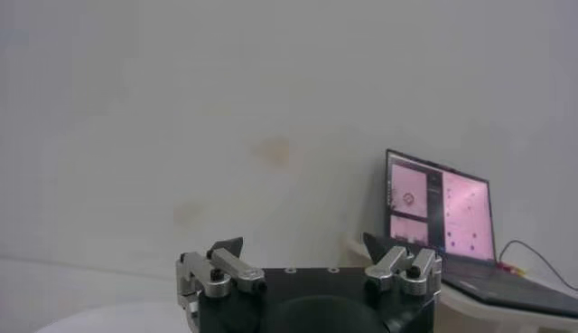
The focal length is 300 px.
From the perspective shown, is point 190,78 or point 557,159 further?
point 557,159

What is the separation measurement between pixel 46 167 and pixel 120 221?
0.168 meters

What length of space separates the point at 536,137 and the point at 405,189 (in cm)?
61.3

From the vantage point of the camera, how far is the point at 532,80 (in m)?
0.976

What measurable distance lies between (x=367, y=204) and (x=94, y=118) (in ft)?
2.165

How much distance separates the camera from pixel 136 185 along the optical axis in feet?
2.026

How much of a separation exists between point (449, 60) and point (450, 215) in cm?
45.2

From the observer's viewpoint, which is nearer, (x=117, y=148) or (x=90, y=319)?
(x=90, y=319)

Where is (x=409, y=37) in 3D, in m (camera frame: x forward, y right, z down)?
(0.818, 0.327, -0.371)

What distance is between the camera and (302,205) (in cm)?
73.6

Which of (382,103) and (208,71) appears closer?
(208,71)

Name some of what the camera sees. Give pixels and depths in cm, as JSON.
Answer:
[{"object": "laptop", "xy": [437, 213], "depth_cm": 76.3}]

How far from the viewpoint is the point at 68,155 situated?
1.903 feet

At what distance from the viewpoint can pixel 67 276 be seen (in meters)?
0.551

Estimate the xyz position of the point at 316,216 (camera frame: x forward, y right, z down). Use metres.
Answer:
(0.747, 0.063, 0.112)

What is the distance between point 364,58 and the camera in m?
0.777

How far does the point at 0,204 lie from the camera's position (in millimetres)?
545

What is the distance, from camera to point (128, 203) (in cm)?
61.3
